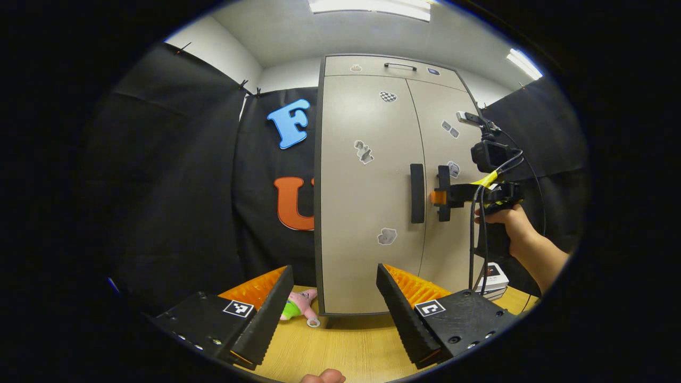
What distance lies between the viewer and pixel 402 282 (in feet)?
0.348

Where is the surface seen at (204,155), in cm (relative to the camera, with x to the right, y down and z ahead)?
(-62.7, -20.8, 58.8)

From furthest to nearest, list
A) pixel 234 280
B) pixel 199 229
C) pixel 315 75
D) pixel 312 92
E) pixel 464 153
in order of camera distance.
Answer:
pixel 315 75 > pixel 312 92 > pixel 234 280 > pixel 199 229 > pixel 464 153

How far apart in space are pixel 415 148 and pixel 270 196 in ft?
2.423

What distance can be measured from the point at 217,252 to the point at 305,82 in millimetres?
1372

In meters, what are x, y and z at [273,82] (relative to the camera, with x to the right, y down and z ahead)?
(-0.561, -1.085, 1.075)

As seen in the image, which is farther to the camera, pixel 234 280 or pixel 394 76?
pixel 234 280

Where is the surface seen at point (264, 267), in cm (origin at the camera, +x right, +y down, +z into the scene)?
(-43.7, 48.7, 84.3)

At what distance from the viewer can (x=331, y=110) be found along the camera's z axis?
1.259 ft

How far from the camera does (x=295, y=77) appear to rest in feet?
3.443

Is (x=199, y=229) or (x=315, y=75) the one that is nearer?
(x=199, y=229)

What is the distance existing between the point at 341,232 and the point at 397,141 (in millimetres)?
278

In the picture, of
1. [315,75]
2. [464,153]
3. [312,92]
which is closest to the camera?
[464,153]

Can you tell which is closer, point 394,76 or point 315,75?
point 394,76

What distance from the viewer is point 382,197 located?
0.375 metres

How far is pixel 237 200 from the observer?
833 millimetres

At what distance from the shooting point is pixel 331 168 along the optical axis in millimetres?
381

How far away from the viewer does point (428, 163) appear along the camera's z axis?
36.9 cm

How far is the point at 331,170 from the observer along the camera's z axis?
381 mm

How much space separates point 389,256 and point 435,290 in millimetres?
306

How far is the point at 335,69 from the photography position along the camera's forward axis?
39.2 cm

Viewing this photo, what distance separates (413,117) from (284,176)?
69.3 cm

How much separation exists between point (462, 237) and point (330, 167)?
405 mm
